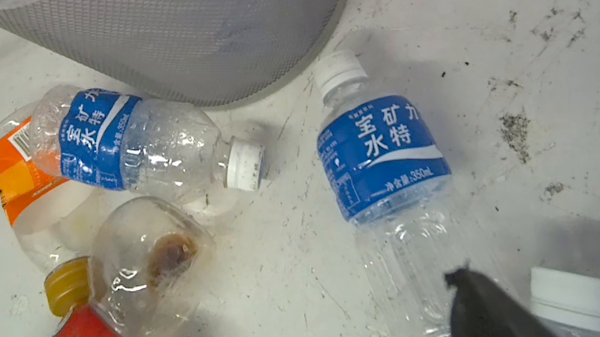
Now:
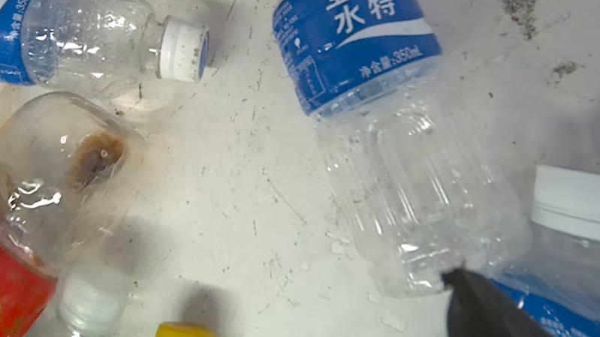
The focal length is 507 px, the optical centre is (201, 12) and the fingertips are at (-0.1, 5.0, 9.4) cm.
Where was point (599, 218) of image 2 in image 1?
[582, 309]
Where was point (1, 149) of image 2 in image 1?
[97, 244]
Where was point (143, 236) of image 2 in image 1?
[210, 326]
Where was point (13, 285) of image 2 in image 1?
out of view
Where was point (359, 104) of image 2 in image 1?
[387, 212]
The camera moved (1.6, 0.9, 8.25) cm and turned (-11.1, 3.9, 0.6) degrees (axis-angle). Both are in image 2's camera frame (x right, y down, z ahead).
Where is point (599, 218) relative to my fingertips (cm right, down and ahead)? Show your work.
In image 1: (582, 309)
Lens distortion: small
Corrected for the turn = (582, 309) rotated by (11.1, -3.9, -0.6) degrees = (504, 176)
Shift in x = 504 - 599 = -95 px
Pixels from centre = 504 - 201 = 303 px
Depth = (focal length * move right - pixels from centre * move ahead) / shift = (507 * 1.6 - 303 * 8.25) / (-95) = (811.2 - 2499.75) / (-95) = -1688.55 / (-95) = 17.8 cm
Right of the camera: about 14.0 cm
Down from the camera: about 6.8 cm
Offset = (right, down, depth) - fingertips = (14.0, 6.8, 17.8) - (-0.1, 5.0, 9.4) = (14.1, 1.8, 8.4) cm
Between the fingers? no
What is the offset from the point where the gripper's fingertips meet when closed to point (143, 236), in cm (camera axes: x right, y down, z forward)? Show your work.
In image 1: (210, 326)
Lens distortion: small
Corrected for the turn = (210, 326) rotated by (11.1, -3.9, -0.6) degrees = (179, 204)
Shift in x = 179 - 143 = 36 px
Pixels from centre = 179 - 201 = -22 px
Depth = (focal length * move right - pixels from centre * move ahead) / shift = (507 * 1.6 - (-22) * 8.25) / 36 = (811.2 - (-181.5)) / 36 = 992.7 / 36 = 27.6 cm
Right of the camera: about -3.2 cm
Down from the camera: about 11.4 cm
Offset = (right, down, depth) - fingertips = (-3.2, 11.4, 27.6) - (-0.1, 5.0, 9.4) = (-3.1, 6.4, 18.2) cm
Between the fingers? no
